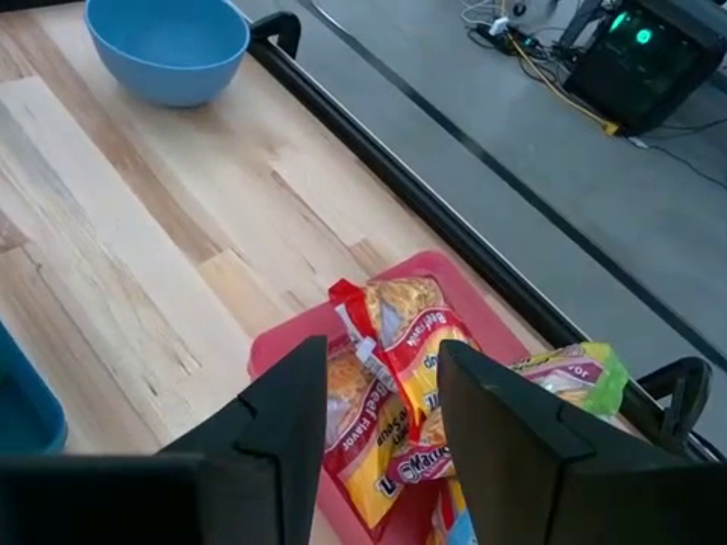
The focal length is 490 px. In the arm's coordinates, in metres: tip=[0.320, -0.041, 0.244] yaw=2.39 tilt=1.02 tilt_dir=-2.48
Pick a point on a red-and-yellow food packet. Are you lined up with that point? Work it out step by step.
Red-and-yellow food packet: at (383, 377)
Where the gripper would land if lowered straight down: (254, 540)
Error right in the image ≈ 0.067 m
Error up in the image ≈ 0.089 m
Image right, in the arm's axes = (cos(yaw), sin(yaw)) = (cos(2.39), sin(2.39)) = (-0.731, 0.683)
Image up, in the arm's axes = (-sin(yaw), cos(yaw)) = (-0.683, -0.731)
Move = error right * image right + error up * image up = 0.067 * (-0.731, 0.683) + 0.089 * (-0.683, -0.731) = (-0.110, -0.019) m
New position = tip + move = (0.320, -0.041) + (-0.110, -0.019) = (0.210, -0.060) m
Distance to move = sqrt((-0.110)^2 + (-0.019)^2) = 0.112 m
Lined up (within 0.02 m)? 0.112 >= 0.02, so no
